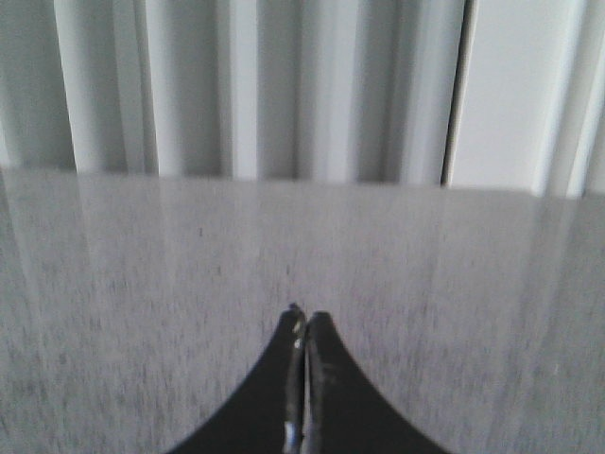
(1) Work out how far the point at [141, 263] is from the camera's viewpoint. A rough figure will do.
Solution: Somewhere near 0.41m.
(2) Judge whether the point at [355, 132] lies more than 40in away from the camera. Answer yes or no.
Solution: No.
